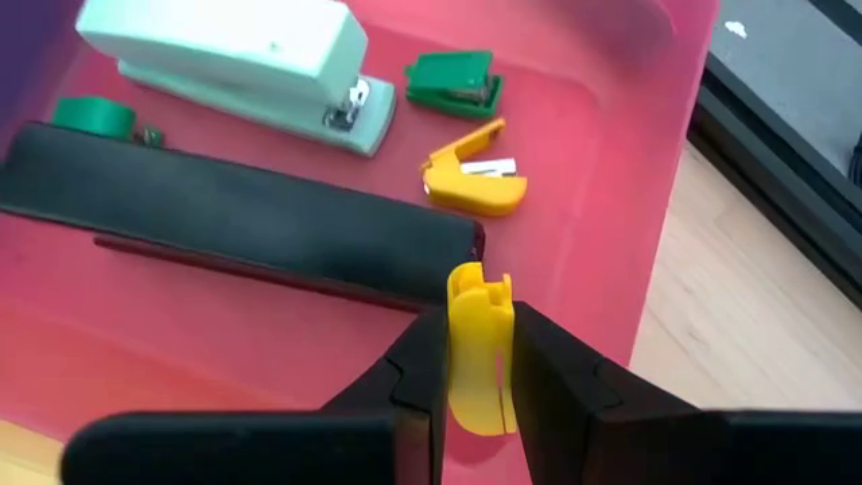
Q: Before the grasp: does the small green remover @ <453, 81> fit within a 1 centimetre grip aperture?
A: No
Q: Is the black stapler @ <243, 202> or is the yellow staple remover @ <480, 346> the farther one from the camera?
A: The black stapler
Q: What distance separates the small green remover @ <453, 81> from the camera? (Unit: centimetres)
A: 17 centimetres
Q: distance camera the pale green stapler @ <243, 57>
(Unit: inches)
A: 5 inches
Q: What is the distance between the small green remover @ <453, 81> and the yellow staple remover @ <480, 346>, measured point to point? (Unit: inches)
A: 5 inches
